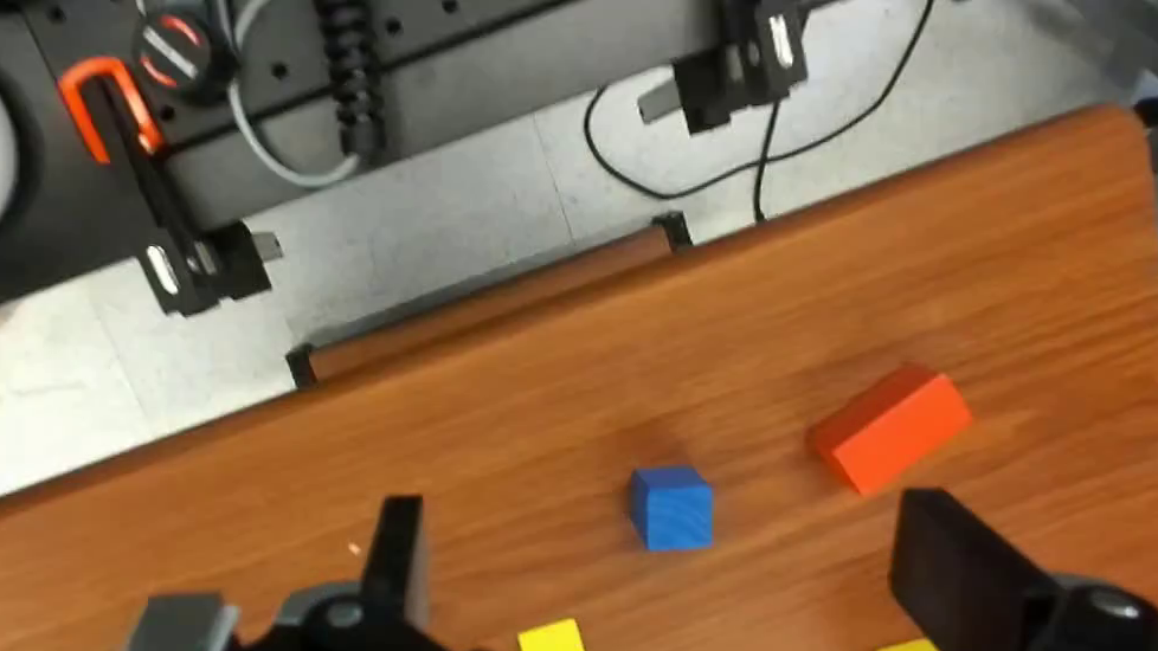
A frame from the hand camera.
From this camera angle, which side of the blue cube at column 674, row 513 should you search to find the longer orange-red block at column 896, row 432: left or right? Right.
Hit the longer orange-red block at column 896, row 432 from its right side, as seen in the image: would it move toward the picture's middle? Yes.
